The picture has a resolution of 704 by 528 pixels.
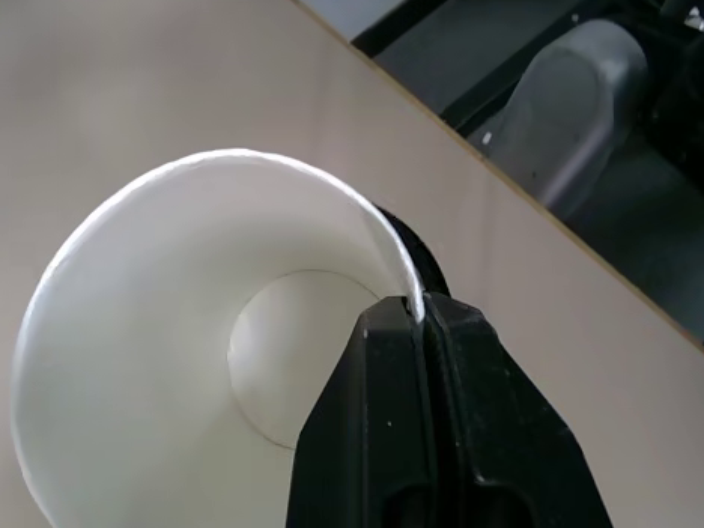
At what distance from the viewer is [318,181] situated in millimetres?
91

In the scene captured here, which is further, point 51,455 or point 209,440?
point 209,440

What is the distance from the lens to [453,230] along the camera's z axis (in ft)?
0.961

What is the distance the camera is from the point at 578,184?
46.9 centimetres

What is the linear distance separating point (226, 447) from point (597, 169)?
0.414 meters

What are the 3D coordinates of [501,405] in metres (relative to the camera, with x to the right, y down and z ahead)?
(0.016, 0.016, 0.065)

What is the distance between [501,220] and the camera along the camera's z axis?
290 millimetres

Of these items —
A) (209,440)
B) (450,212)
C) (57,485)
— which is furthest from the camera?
(450,212)

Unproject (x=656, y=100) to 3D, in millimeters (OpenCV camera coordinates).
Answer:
(218, -118, 425)

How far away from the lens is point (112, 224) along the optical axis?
0.102 metres

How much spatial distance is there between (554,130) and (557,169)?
3.1cm

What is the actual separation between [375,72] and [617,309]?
0.585ft

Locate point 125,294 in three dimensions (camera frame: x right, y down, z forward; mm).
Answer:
(-44, 6, 116)

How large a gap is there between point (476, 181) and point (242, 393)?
0.185 meters

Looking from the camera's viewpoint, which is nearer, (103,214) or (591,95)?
(103,214)

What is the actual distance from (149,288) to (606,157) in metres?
0.424

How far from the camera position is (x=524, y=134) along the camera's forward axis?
1.579 ft

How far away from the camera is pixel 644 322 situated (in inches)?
10.26

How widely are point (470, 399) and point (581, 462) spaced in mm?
13

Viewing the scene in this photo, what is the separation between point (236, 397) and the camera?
0.158m

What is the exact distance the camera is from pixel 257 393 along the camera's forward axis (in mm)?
158

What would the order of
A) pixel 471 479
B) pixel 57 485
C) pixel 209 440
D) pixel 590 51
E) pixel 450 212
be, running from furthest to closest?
pixel 590 51
pixel 450 212
pixel 209 440
pixel 57 485
pixel 471 479

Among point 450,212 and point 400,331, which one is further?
point 450,212
